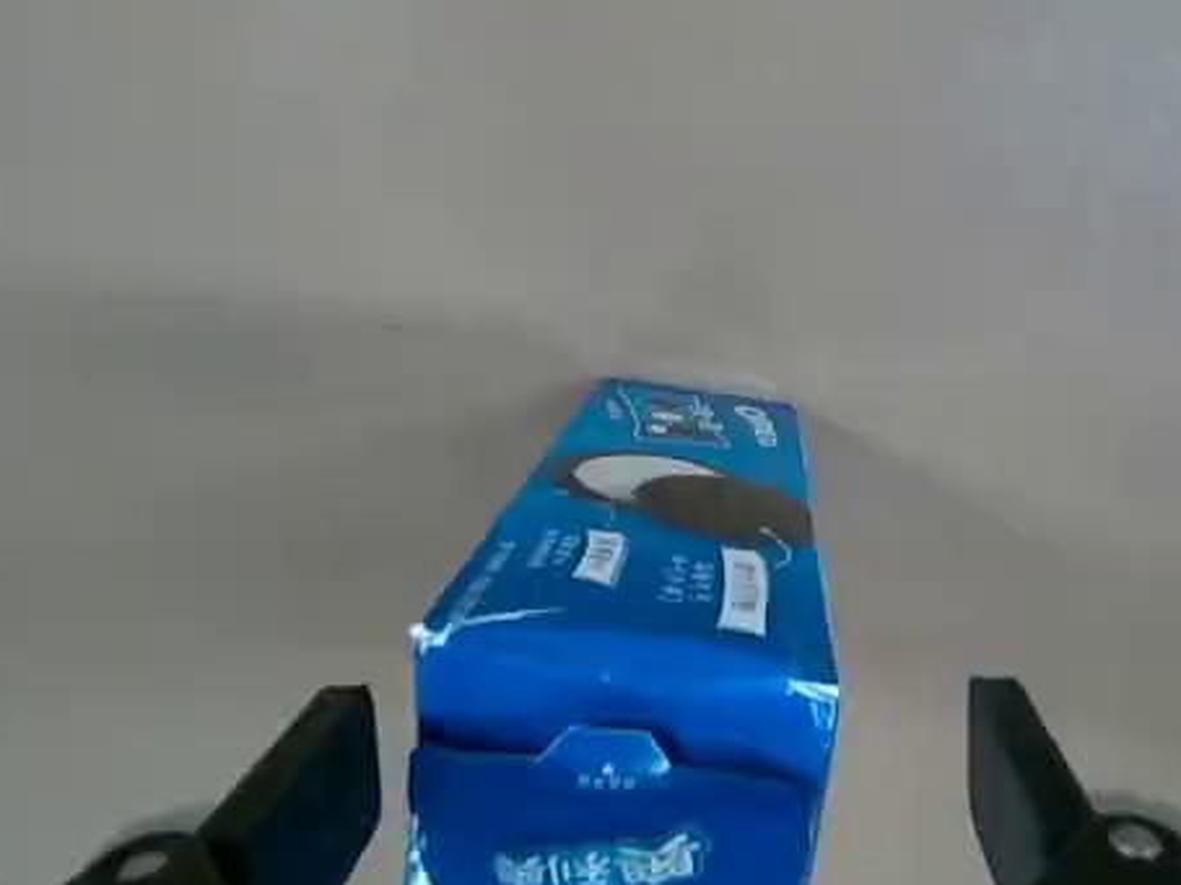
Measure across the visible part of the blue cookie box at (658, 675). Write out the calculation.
Real span ≈ 5.9 cm
Opposite edges: (414, 661), (839, 686)
Span in pixels = √((839 − 414)² + (686 − 661)²) = 426 px
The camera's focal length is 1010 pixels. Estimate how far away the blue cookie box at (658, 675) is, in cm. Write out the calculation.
Distance = focal length × real span / span in pixels = 1010 × 5.9 / 426 = 14.0 cm
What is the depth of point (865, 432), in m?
0.310
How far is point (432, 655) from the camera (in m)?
0.138
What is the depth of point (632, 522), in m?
0.184
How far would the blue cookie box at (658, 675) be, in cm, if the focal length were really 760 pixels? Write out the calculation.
Distance = focal length × real span / span in pixels = 760 × 5.9 / 426 = 10.5 cm
